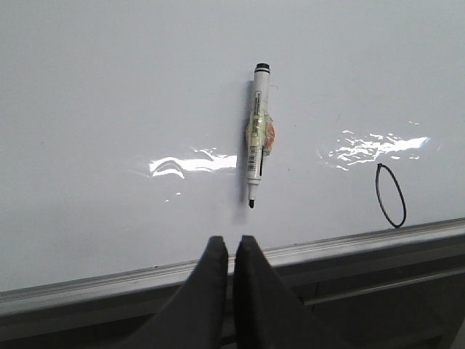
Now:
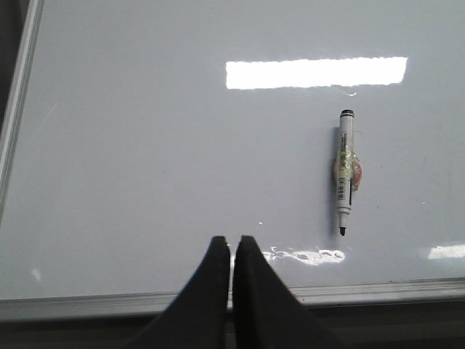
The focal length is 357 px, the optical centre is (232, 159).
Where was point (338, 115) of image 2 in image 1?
[253, 68]
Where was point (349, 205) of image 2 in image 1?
[259, 176]
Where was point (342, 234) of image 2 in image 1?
[251, 206]
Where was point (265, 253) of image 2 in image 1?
[170, 230]
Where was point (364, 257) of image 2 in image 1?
[272, 224]
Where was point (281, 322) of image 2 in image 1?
on the gripper
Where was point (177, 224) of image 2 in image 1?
[64, 206]
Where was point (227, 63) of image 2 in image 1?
out of view
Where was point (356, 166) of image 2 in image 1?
[269, 130]
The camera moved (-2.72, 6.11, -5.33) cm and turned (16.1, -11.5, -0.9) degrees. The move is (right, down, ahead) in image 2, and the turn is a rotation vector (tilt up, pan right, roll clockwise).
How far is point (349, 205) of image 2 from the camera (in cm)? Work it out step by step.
Same point in image 1: (259, 176)
Lens distortion: small
With the camera's turn undone = (259, 176) rotated by (-16.1, 11.5, 0.9) degrees = (336, 285)
Shift in y = 285 - 205 = 80 px
Pixels from centre = 285 - 159 = 126 px
Depth = (focal length * move down - pixels from centre * move ahead) / shift = (357 * 6.11 - 126 * (-5.33)) / 80 = (2181.27 - (-671.58)) / 80 = 2852.85 / 80 = 35.7 cm
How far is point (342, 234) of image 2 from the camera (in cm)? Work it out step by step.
Same point in image 1: (251, 206)
Lens distortion: small
With the camera's turn undone = (251, 206) rotated by (-16.1, 11.5, 0.9) degrees = (328, 320)
Shift in y = 320 - 234 = 86 px
Pixels from centre = 320 - 159 = 161 px
Depth = (focal length * move down - pixels from centre * move ahead) / shift = (357 * 6.11 - 161 * (-5.33)) / 86 = (2181.27 - (-858.13)) / 86 = 3039.4 / 86 = 35.3 cm
